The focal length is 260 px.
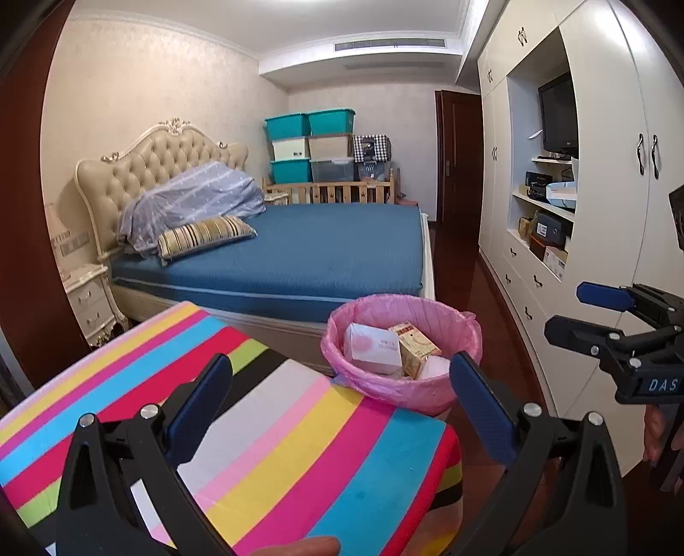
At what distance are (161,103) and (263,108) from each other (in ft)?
5.86

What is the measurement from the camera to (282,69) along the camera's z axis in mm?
2669

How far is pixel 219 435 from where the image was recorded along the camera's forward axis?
244mm

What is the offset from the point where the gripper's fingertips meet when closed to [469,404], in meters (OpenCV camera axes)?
(0.050, 0.014, -0.043)

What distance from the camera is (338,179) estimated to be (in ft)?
10.24

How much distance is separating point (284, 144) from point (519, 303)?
3.21m

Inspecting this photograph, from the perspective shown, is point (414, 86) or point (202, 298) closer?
point (202, 298)

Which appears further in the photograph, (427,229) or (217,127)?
(217,127)

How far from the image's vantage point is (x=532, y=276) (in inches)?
49.12

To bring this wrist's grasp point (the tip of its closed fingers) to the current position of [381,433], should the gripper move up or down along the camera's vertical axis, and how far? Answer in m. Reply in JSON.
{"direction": "down", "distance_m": 0.133}

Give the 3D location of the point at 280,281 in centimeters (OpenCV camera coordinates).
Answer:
(-22.3, -0.2, 94.5)

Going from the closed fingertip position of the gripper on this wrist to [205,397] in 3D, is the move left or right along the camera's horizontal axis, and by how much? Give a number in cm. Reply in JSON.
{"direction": "left", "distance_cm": 5.0}

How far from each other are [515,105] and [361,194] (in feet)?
6.81

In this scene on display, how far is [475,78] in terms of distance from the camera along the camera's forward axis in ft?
8.01

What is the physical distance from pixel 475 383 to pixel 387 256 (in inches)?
40.16

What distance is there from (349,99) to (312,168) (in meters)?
1.45

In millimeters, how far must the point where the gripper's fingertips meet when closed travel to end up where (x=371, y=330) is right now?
298

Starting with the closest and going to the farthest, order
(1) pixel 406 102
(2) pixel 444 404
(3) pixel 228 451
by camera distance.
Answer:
(3) pixel 228 451 → (2) pixel 444 404 → (1) pixel 406 102

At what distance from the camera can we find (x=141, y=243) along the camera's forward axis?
1253mm

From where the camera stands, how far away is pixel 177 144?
1745mm

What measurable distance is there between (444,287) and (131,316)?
240.6cm

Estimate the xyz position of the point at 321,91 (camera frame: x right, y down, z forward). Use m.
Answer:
(-0.329, -3.027, 3.412)

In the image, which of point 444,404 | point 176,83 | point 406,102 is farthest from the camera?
point 406,102

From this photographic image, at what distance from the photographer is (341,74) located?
305.3 cm

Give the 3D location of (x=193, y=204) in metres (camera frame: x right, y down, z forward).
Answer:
(-1.020, -0.527, 1.549)

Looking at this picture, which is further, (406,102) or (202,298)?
(406,102)

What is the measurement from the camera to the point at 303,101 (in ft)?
11.66
